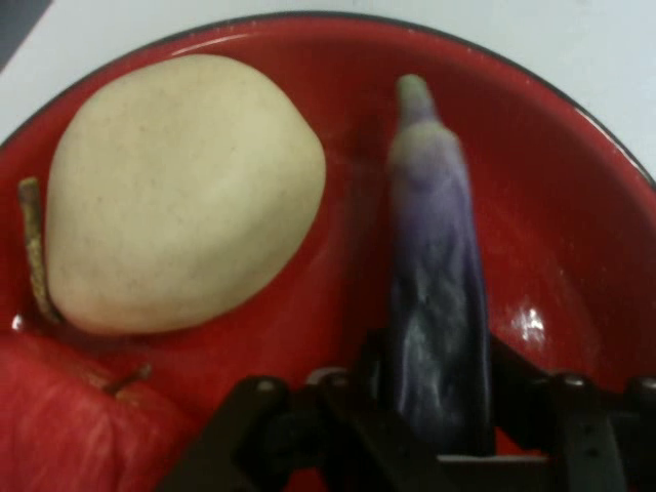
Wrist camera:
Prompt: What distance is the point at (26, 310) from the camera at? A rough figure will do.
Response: 20 cm.

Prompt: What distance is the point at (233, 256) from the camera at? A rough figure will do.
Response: 17 cm.

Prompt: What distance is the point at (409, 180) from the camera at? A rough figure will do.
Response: 17 cm.

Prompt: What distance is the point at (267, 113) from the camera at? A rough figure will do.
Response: 17 cm.

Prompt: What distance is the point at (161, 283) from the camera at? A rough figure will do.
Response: 16 cm.

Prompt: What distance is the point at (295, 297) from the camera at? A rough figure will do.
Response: 21 cm.

